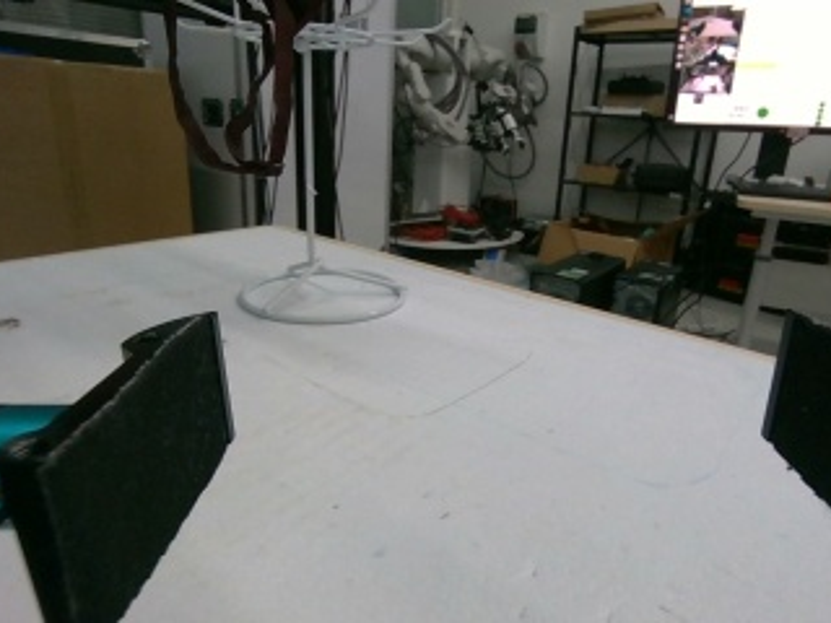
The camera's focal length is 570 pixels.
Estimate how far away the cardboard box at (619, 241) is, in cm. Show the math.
Actual size: about 63.6 cm
Edge pixels: (541, 244), (676, 240)
Apparent size = sqrt((676 - 541)^2 + (244 - 240)^2) = 135 px
Distance from the camera = focal length * actual size / apparent size = 570 * 63.6 / 135 = 268.5 cm
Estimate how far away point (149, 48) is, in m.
2.04
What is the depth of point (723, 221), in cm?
260.9
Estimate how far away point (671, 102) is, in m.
1.61
